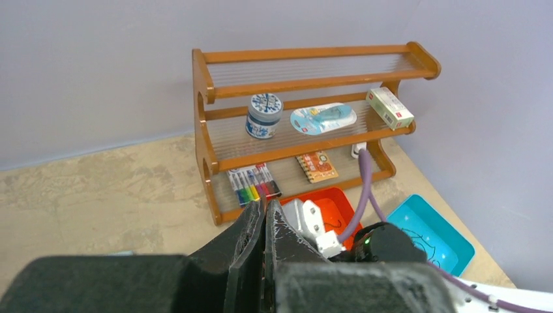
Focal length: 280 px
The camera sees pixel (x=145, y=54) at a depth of 20.6 inches.
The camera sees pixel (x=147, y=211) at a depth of 23.0 inches.
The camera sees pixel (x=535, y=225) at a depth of 25.0 inches.
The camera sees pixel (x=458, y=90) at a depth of 28.2 inches.
